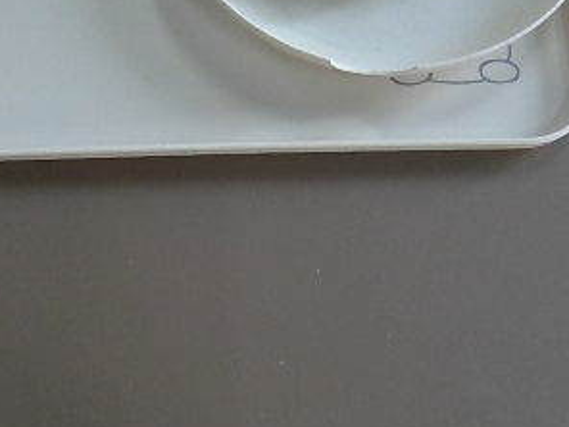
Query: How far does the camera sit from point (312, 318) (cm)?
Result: 38.1
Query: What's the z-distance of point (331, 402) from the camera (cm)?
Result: 36.9
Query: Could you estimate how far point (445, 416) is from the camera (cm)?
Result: 37.2
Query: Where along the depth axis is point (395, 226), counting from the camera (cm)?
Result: 39.9
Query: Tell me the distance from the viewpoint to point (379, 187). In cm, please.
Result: 40.4
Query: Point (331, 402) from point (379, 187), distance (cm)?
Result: 9.9
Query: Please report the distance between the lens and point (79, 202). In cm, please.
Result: 38.8
